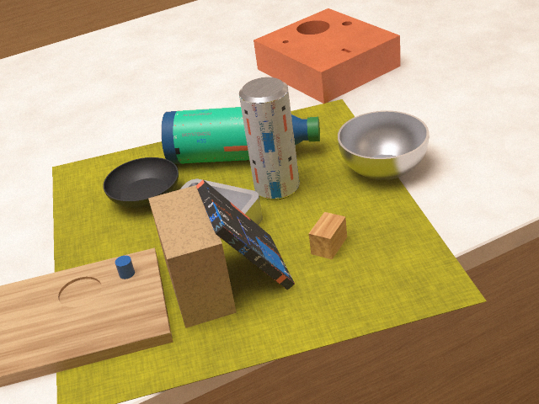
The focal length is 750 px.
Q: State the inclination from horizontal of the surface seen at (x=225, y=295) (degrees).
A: 90 degrees.
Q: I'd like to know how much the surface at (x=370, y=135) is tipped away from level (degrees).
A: 59 degrees.
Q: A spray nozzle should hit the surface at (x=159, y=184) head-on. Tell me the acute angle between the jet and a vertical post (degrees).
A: 1 degree.
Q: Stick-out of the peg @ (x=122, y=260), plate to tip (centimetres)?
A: 1.8cm.
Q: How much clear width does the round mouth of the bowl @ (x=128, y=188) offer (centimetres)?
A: 8.7cm.
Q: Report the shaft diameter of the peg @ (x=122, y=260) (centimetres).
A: 1.6cm.
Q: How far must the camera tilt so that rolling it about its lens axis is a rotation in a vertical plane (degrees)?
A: 36 degrees.
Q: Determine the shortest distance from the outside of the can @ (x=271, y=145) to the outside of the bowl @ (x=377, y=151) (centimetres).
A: 5.1cm.
